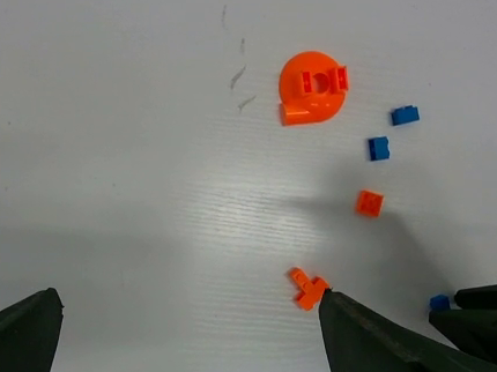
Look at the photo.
[INFO] estimated width of the orange lego at [313, 82] (millimeters): 44
[INFO] distance from camera to the orange lego at [313, 82] (millimeters): 302
[INFO] direct distance the blue brick at [378, 144]–the orange lego at [313, 82] (millimeters): 62
